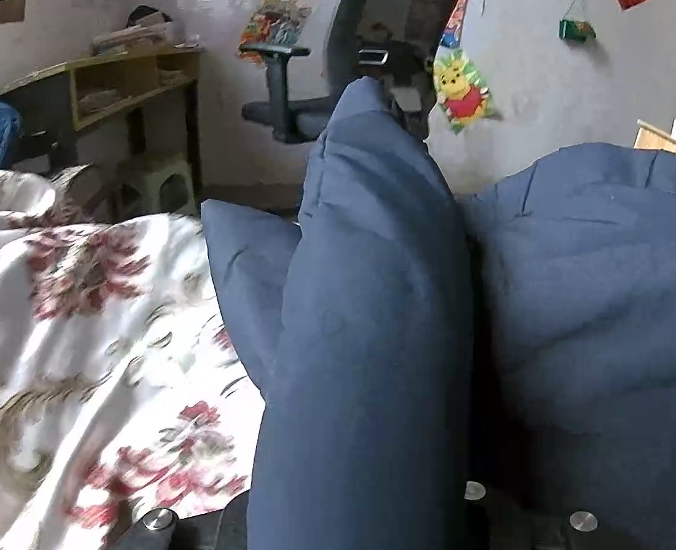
Q1. Need the farther of point [138, 422] and point [590, 43] from the camera. Answer in a sentence.
A1. Point [590, 43] is farther.

Q2. How far into the scene is the navy padded jacket at pixel [643, 306], counting from the camera? Tell me briefly.
A2. 3.6 inches.

Q3. How far is point [135, 514] from where the picture was taken? Answer in a sentence.
A3. That's 6.9 inches.

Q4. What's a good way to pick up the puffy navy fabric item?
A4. Grip a thick fold and lift slowly.

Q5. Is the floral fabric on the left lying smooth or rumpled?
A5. It is rumpled, with loose folds.

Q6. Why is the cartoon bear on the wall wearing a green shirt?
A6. The cartoon bear's shirt is actually red, not green.

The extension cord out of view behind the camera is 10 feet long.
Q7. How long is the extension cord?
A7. The extension cord is 10 feet long.

